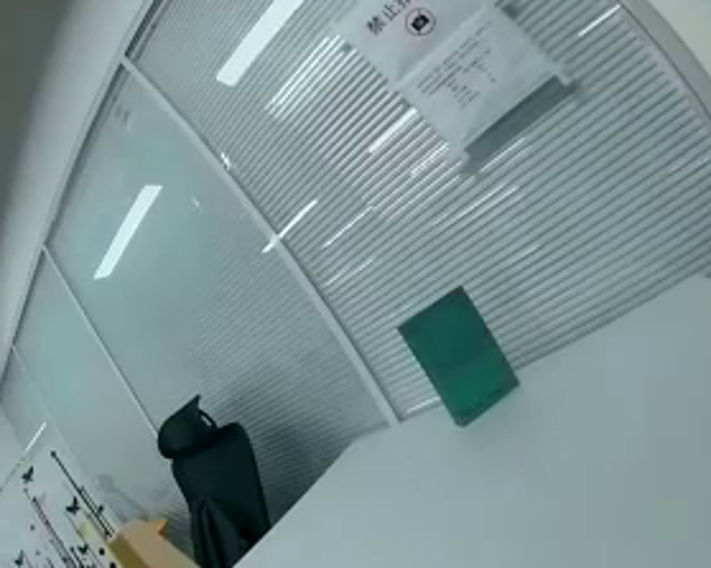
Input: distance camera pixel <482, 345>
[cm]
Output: Around 91.0cm.
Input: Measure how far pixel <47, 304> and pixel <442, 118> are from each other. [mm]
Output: My estimate is 2284mm.
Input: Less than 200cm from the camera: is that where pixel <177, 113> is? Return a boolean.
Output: True
